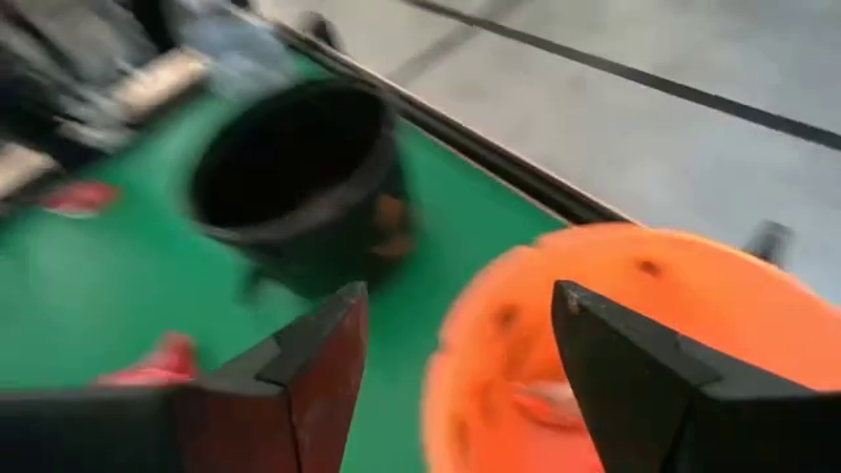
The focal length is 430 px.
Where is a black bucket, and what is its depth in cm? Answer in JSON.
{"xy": [298, 199], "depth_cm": 43.5}
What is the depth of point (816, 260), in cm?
114.6
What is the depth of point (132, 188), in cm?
56.1
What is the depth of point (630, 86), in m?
1.673
